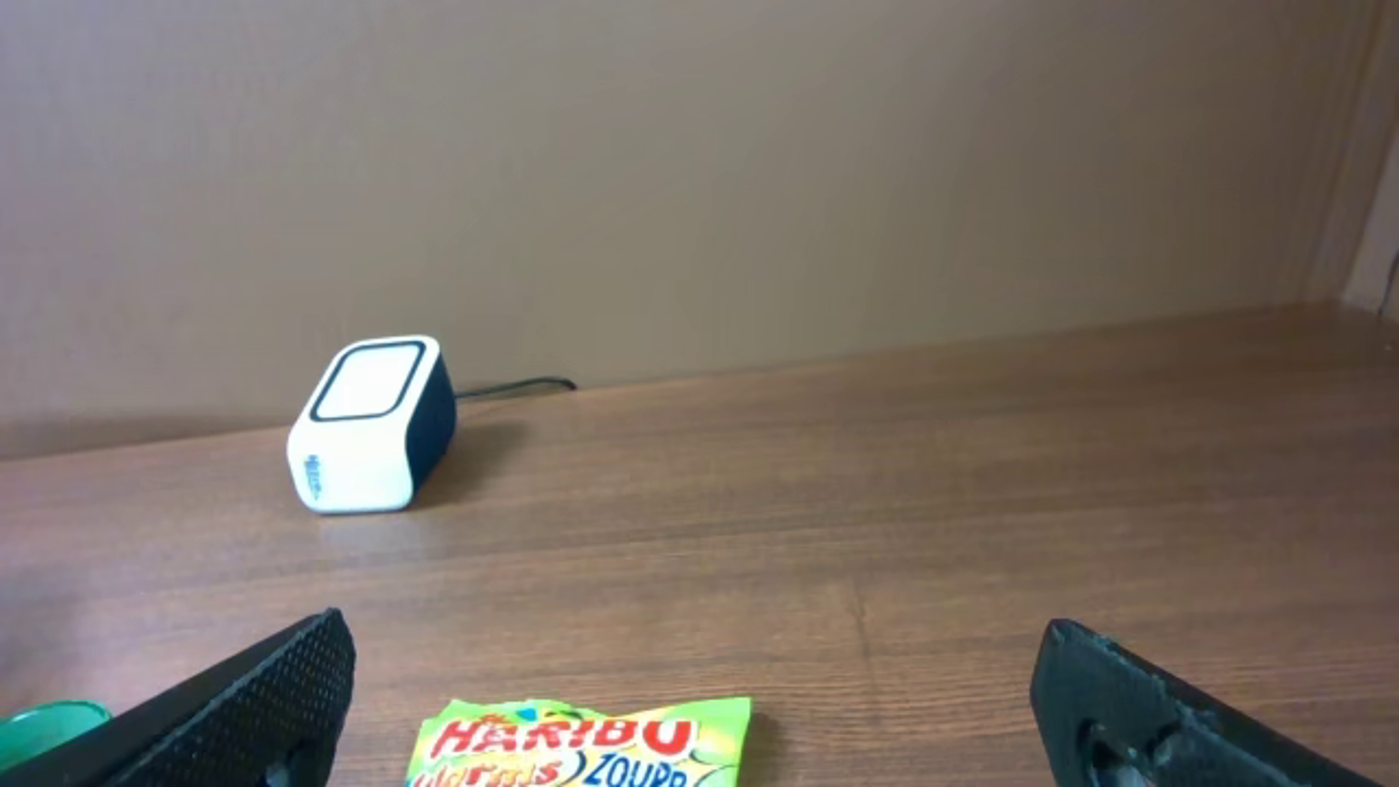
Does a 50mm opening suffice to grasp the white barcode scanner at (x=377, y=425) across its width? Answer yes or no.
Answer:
No
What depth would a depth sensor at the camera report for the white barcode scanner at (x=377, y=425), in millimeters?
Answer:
482mm
